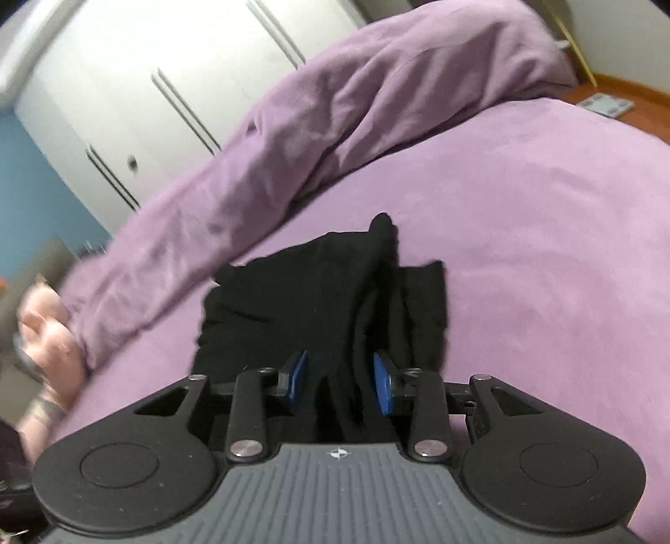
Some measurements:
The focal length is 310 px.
Estimate, in the real 3D scene, the distance from the point at 443,73 to the point at 572,315. [inches] No need to be exact.
14
Report the depth value at the point at 104,341. [inches] No need to be exact.
24
hey which is further back, the point at 293,474 or the point at 547,260
point at 547,260
what is distance between the point at 199,93 and the point at 293,474
[inches] No need to be exact.
86
How much distance lies between the point at 104,341 and the point at 547,260, point to point in inches? No need to be exact.
33
